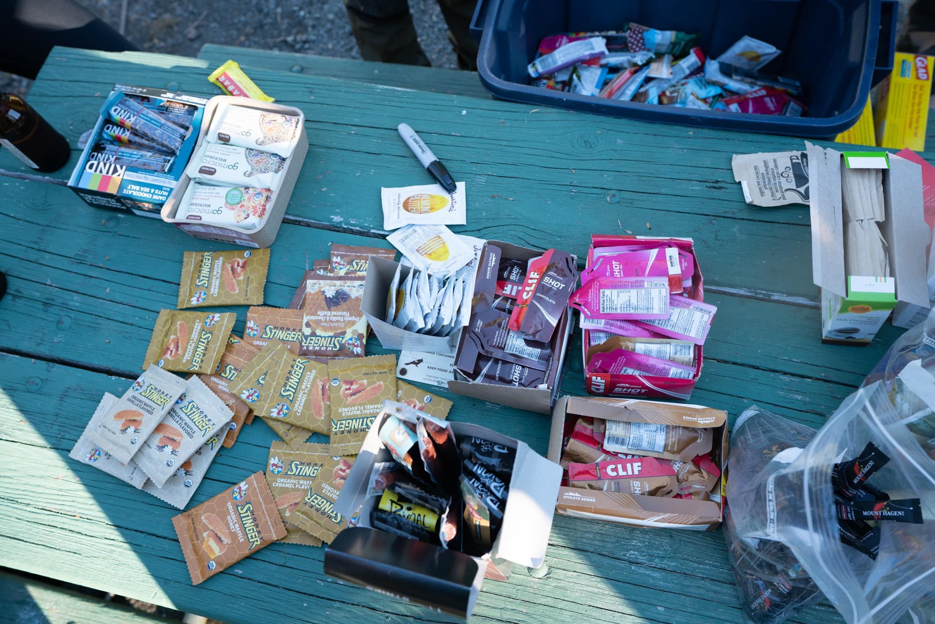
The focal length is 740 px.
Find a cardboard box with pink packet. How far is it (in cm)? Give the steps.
Location: (641, 317)
Edge pixels: (637, 236), (647, 395)
Size in the image = sqrt((647 - 637)**2 + (395 - 236)**2) = 159 px
Actual size ~ 18.2 cm
Distance = focal length * actual size / size in the image = 740 * 18.2 / 159 = 84.7 cm
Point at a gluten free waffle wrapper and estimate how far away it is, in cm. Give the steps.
Location: (182, 431)
Edge pixels: (146, 473), (215, 394)
Size in the image = sqrt((215 - 146)**2 + (473 - 394)**2) = 105 px
Actual size ~ 12.7 cm
Distance = focal length * actual size / size in the image = 740 * 12.7 / 105 = 89.5 cm
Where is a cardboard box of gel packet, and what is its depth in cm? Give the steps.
Location: (630, 501)
Edge pixels: (550, 434), (722, 494)
Size in the image = sqrt((722 - 550)**2 + (494 - 434)**2) = 182 px
Actual size ~ 19.3 cm
Distance = focal length * actual size / size in the image = 740 * 19.3 / 182 = 78.5 cm
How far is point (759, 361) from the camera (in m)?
0.899
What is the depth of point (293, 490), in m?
0.868
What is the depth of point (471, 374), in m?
0.859
